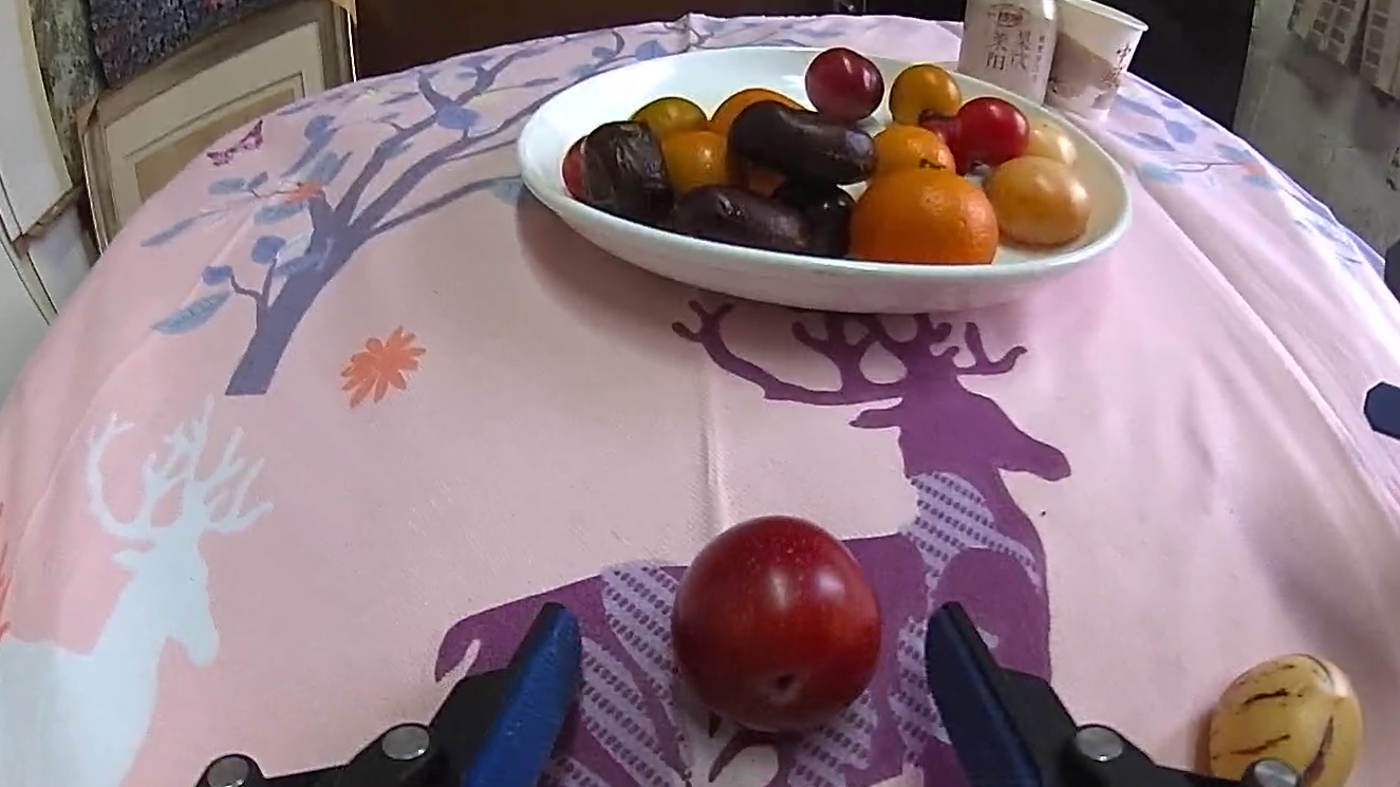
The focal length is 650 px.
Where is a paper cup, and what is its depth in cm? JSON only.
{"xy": [1098, 52], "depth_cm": 33.4}
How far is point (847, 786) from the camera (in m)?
0.115
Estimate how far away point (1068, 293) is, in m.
0.225
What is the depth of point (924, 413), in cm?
17.9
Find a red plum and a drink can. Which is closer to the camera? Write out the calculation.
Red plum: pixel (776, 622), depth ≈ 10.3 cm
Drink can: pixel (1010, 38), depth ≈ 33.5 cm
Depths: 10.3 < 33.5
Answer: red plum
